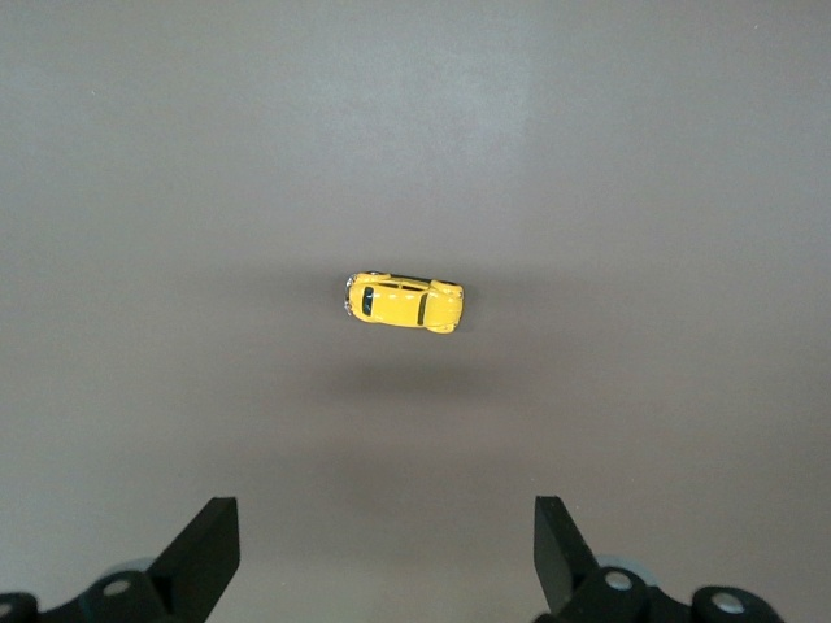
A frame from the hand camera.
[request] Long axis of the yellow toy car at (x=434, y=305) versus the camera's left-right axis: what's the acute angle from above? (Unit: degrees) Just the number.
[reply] 8
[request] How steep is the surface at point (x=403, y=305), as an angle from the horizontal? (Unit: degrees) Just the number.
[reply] 2
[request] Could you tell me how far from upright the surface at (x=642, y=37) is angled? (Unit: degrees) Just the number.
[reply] 90
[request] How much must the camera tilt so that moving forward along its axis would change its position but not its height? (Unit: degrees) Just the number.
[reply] 75
